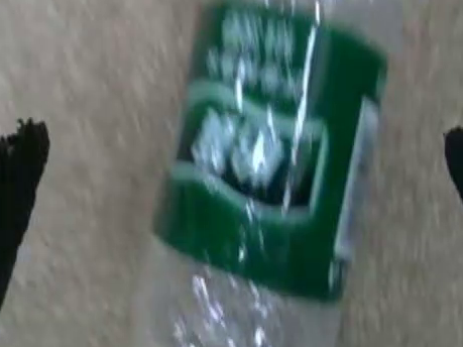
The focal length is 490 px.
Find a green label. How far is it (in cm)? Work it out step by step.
Pixel: (277, 134)
Endpoints: (182, 127), (361, 167)
Span in the image = √((361 − 182)² + (167 − 127)²) = 183 px
Real span ≈ 5.1 cm
Distance from the camera = focal length × real span ÷ span in the image = 490 × 5.1 ÷ 183 = 13.7 cm
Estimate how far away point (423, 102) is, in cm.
19.1
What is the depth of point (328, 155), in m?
0.13
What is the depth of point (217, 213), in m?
0.13
